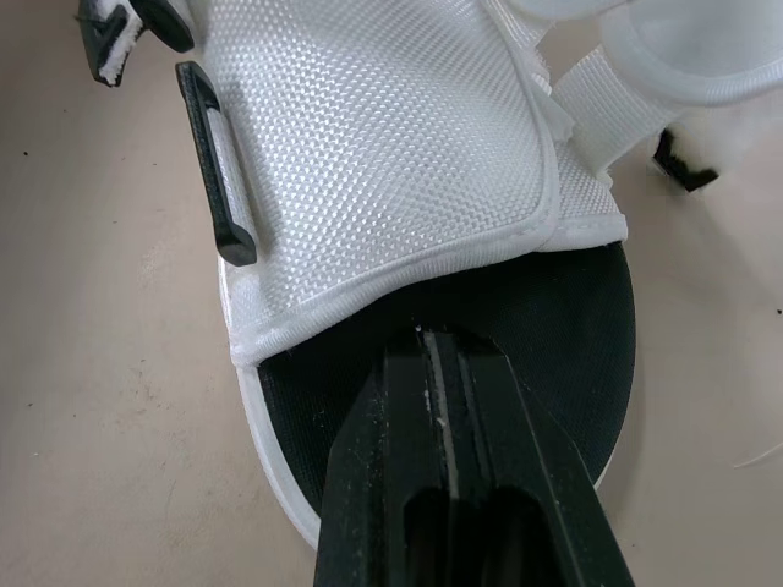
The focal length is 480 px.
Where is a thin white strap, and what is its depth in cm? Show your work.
Position in the image: (613, 115)
Endpoints: (571, 70), (638, 141)
Apparent size = √((638 - 571)² + (141 - 70)²) = 98 px
Real size ≈ 2.3 cm
Depth = focal length · real size / apparent size = 480 · 2.3 / 98 = 11.3 cm
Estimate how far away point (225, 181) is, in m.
0.082
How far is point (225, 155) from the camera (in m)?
0.084
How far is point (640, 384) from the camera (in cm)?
11.8
